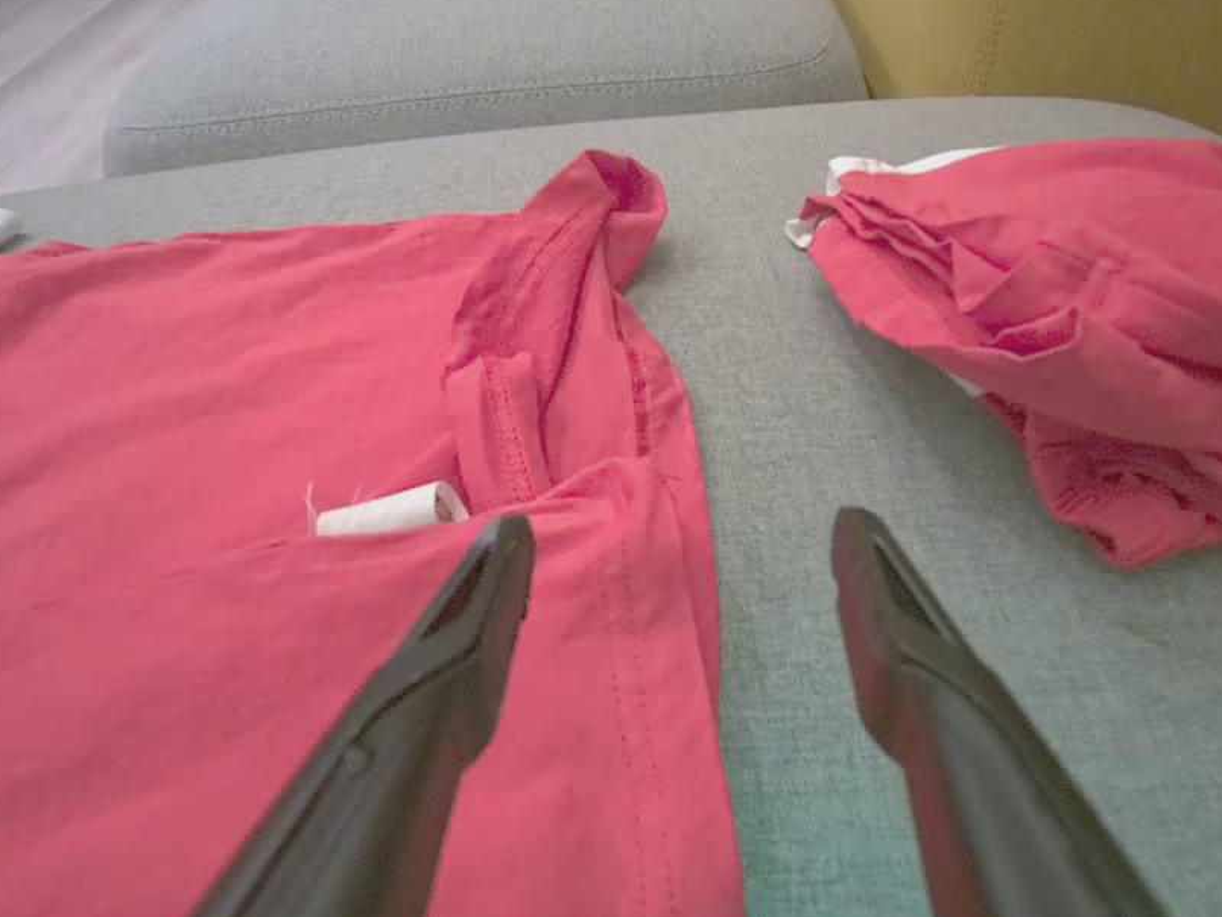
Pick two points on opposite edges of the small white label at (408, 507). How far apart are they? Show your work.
Physical size ≈ 3.2 cm
Endpoints: (315, 524), (459, 499)
Apparent size = √((459 − 315)² + (524 − 499)²) = 146 px
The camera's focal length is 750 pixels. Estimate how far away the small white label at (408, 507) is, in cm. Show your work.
Depth = focal length × physical size ÷ apparent size = 750 × 3.2 ÷ 146 = 16.4 cm
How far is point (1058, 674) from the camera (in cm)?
15.8
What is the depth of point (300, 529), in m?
0.18
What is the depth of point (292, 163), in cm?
34.2
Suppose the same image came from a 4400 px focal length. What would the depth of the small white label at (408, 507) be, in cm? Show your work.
Depth = focal length × physical size ÷ apparent size = 4400 × 3.2 ÷ 146 = 96.4 cm
